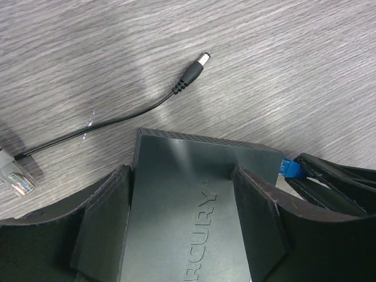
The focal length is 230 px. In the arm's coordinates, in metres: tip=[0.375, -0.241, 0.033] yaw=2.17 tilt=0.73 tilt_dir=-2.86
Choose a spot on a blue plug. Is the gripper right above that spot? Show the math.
Blue plug: at (288, 168)
Spot straight below the gripper: (183, 170)
Offset right in the image ≈ 0.081 m
Offset up in the image ≈ -0.006 m
Image right, in the arm's axes = (cos(yaw), sin(yaw)) = (cos(2.17), sin(2.17)) = (-0.564, 0.826)
Image up, in the arm's axes = (-sin(yaw), cos(yaw)) = (-0.826, -0.564)
Move = offset right * image right + offset up * image up = 0.081 * (-0.564, 0.826) + (-0.006) * (-0.826, -0.564) = (-0.041, 0.070) m
New position = tip + move = (0.375, -0.241) + (-0.041, 0.070) = (0.334, -0.171) m
Distance to move = sqrt((-0.041)^2 + 0.070^2) = 0.081 m
Lined up (within 0.02 m)? 0.081 >= 0.02, so no
